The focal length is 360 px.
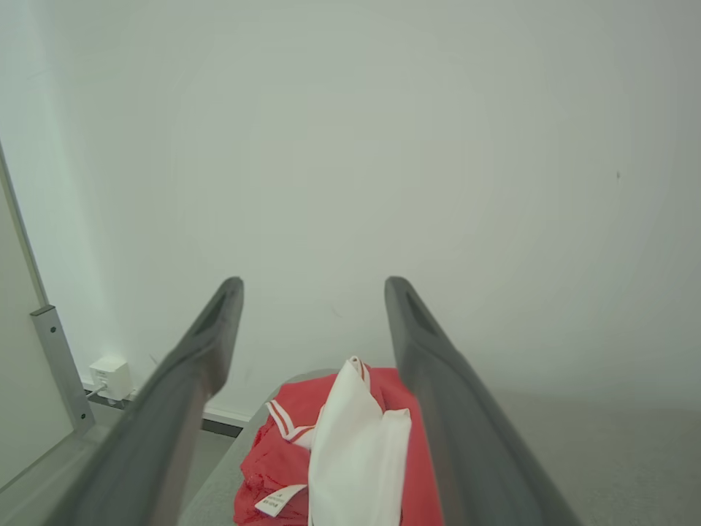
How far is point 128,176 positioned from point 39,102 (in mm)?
288

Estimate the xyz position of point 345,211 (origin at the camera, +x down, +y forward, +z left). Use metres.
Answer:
(-0.086, 0.601, 0.008)

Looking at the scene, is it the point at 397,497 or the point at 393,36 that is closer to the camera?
the point at 397,497

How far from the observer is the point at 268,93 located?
583 mm

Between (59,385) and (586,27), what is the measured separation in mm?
1116

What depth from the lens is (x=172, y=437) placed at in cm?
5.8

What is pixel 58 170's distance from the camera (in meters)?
0.736

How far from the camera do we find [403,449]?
26.6 cm

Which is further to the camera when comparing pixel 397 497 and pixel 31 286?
pixel 31 286

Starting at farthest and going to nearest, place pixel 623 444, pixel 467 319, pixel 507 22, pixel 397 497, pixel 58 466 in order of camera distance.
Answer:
1. pixel 58 466
2. pixel 467 319
3. pixel 507 22
4. pixel 623 444
5. pixel 397 497

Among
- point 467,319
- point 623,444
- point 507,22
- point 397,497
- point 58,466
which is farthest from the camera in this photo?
point 58,466

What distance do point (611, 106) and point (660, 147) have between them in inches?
3.18

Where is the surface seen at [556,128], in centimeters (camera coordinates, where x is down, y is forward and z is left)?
(-17.9, 50.3, -27.4)

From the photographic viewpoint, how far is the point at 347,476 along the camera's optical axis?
240mm

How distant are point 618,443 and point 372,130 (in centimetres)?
49.0

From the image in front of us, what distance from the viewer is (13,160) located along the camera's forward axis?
0.746m

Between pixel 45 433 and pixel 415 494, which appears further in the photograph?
pixel 45 433

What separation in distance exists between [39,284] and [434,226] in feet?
2.598

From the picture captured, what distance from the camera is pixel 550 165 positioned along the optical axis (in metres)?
0.515

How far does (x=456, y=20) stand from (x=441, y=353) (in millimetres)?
556

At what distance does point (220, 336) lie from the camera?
3.10 inches

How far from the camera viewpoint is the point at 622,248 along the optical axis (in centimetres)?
51.8

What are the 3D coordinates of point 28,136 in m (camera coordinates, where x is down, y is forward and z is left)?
(-0.295, 0.718, 0.734)
